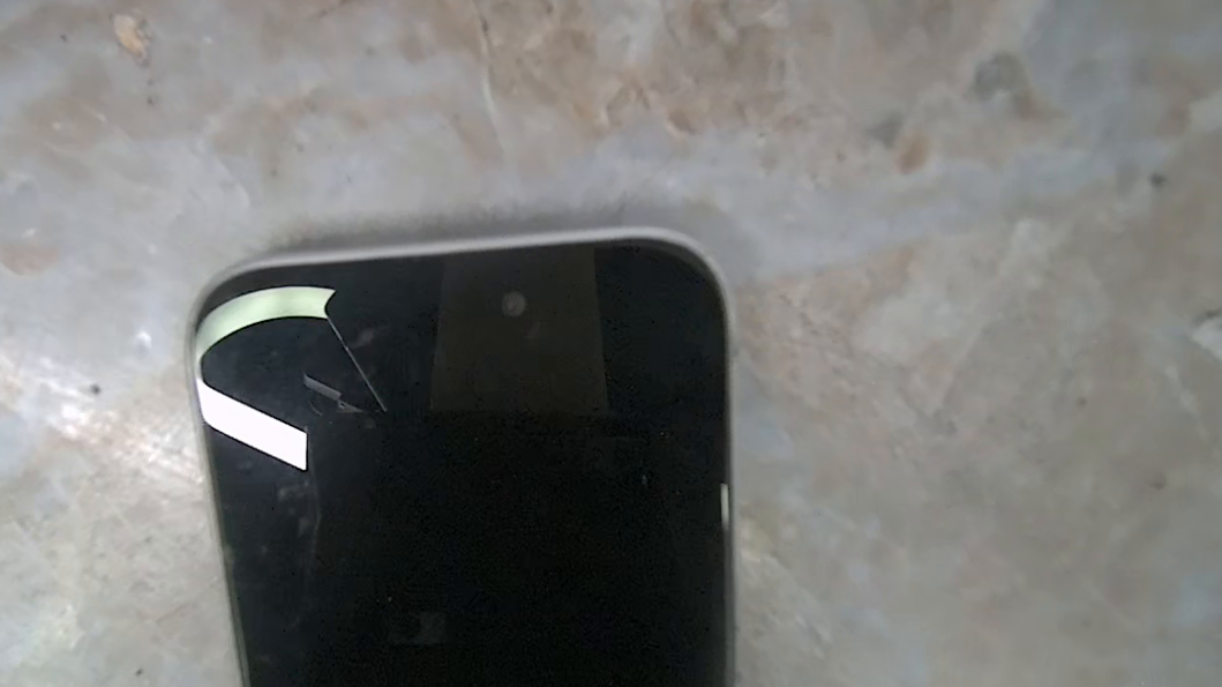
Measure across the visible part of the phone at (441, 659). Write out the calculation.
Actual size: about 6.9 cm
Opposite edges: (239, 665), (734, 652)
Size in the image = sqrt((734 - 239)^2 + (665 - 652)^2) = 495 px
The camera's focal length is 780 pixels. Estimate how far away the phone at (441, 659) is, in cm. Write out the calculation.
Distance from the camera = focal length * actual size / size in the image = 780 * 6.9 / 495 = 10.9 cm
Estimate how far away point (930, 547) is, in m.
0.115
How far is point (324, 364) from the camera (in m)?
0.100
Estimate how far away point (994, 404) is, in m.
0.110
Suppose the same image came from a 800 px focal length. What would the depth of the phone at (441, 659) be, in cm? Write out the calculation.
Distance from the camera = focal length * actual size / size in the image = 800 * 6.9 / 495 = 11.2 cm
